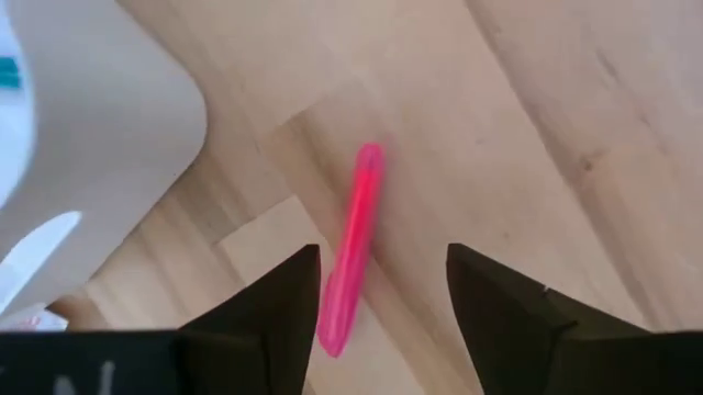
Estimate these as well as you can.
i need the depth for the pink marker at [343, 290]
Along the camera's viewing axis, the pink marker at [343, 290] is 14.3cm out.
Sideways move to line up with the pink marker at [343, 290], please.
Measured left/right from the fingertips, the pink marker at [343, 290] sits 1.5cm left.
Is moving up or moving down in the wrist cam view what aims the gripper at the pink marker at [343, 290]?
As shown by the wrist cam, the gripper reaches the pink marker at [343, 290] in aim by moving down.
